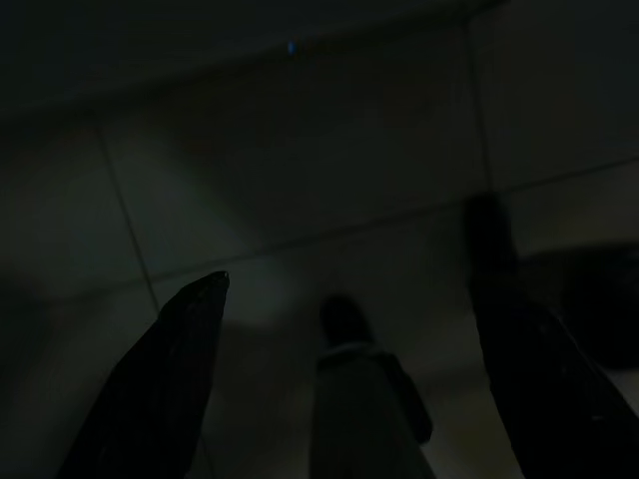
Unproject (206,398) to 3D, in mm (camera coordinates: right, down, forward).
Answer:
(-26, 37, 93)

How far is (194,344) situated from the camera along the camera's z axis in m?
0.08

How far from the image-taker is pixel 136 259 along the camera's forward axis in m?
0.63

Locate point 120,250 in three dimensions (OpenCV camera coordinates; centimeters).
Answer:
(-31.7, 1.7, 63.3)

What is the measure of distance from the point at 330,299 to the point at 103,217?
1.255 feet

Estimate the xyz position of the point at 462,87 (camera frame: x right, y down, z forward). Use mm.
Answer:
(212, -227, 588)

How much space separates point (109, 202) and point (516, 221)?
0.63 m

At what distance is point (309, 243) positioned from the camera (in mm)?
612

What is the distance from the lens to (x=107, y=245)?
2.083 feet

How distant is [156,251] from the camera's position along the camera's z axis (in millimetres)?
626

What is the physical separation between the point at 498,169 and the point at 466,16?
22.6 centimetres

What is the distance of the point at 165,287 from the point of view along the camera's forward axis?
634 millimetres

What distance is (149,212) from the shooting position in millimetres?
619

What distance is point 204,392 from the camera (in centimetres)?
9.0

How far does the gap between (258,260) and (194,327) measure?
0.54 m

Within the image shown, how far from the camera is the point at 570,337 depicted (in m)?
0.07
